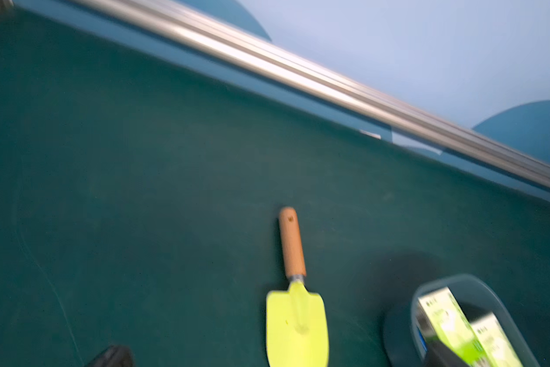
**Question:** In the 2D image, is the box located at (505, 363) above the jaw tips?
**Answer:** No.

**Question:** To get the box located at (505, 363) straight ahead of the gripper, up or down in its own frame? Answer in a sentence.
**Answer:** Move down.

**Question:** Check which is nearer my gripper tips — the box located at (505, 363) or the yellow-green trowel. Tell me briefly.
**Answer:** Should be the yellow-green trowel.

